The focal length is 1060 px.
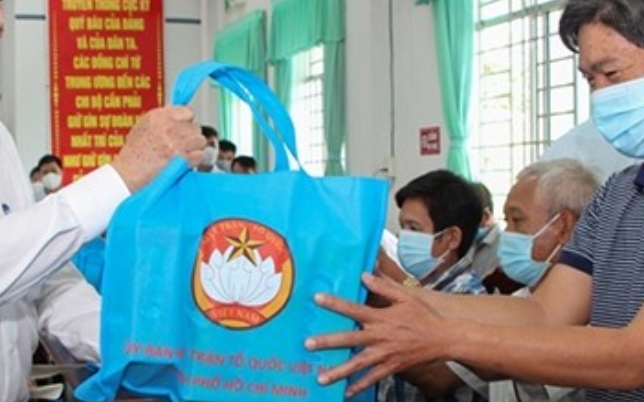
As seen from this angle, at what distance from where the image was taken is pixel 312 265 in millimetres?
1317

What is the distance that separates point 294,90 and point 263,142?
85 cm

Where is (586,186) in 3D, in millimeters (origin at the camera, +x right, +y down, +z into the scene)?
(592, -31, 2441)

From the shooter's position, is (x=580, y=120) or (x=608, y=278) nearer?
(x=608, y=278)

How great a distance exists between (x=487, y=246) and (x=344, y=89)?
4197mm

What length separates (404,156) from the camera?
21.1ft

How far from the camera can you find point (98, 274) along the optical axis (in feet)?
6.38

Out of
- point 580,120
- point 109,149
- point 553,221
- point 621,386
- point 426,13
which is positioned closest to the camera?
point 621,386

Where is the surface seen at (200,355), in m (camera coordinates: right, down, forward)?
(-0.15, 0.20, 1.33)

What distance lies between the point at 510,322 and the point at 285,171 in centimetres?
44

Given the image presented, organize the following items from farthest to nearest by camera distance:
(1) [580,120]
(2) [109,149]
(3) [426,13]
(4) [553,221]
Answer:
(2) [109,149] → (3) [426,13] → (1) [580,120] → (4) [553,221]

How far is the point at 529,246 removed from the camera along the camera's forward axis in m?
2.38

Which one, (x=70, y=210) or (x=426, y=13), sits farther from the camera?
(x=426, y=13)

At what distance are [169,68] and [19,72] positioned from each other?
1455 mm

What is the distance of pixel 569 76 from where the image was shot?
5.22 m

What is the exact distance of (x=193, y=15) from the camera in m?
10.5

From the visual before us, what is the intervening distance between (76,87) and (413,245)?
7.28 meters

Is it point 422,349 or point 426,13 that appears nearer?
point 422,349

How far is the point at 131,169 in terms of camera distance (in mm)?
1381

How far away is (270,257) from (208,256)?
8cm

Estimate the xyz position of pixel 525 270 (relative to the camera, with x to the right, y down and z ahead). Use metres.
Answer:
(0.45, 0.16, 2.39)

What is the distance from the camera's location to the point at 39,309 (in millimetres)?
1866

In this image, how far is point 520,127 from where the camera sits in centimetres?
561
